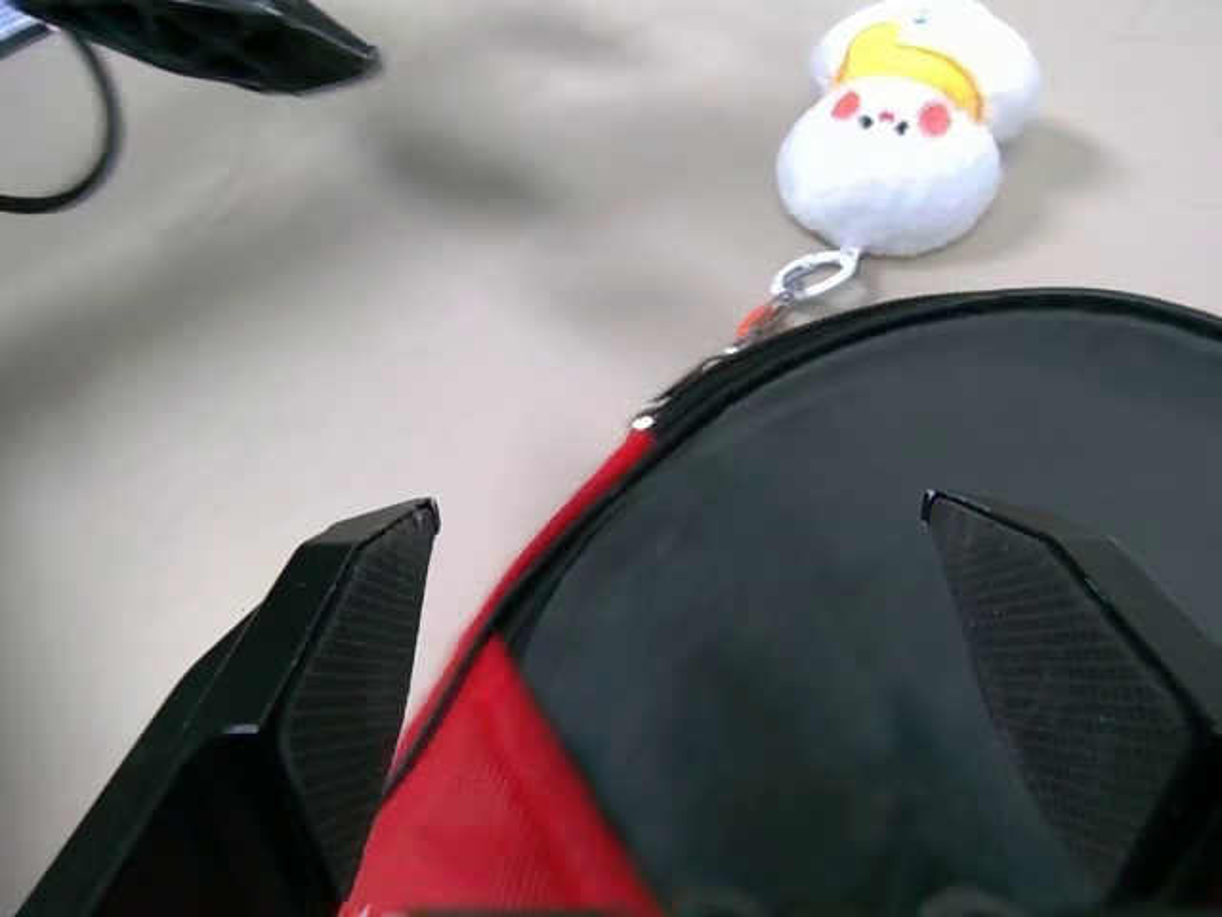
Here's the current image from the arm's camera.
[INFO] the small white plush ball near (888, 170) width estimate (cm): 5.4
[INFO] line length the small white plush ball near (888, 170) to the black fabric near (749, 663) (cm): 13.4
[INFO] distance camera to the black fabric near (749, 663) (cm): 15.3
